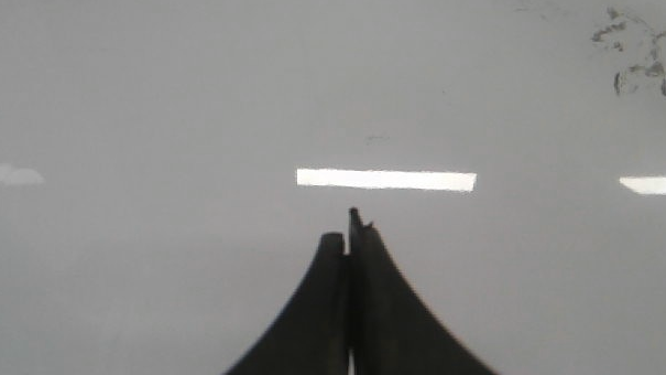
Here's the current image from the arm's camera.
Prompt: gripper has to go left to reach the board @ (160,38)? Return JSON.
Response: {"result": true}

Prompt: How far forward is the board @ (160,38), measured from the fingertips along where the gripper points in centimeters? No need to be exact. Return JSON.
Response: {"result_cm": 25}

